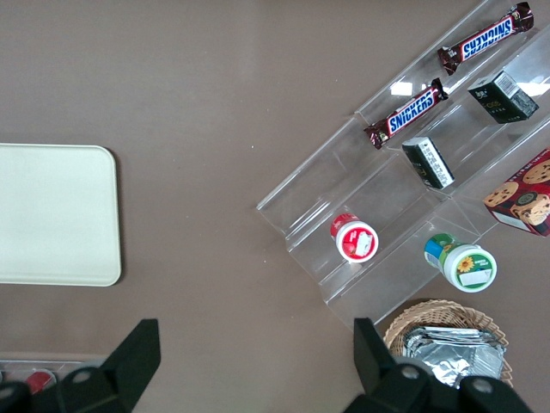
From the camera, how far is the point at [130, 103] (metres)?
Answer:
0.590
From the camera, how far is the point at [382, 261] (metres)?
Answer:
0.539
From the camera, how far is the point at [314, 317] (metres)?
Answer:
0.645
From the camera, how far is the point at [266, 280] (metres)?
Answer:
0.635
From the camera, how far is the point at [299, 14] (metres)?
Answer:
0.558
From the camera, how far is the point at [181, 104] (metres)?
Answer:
0.587
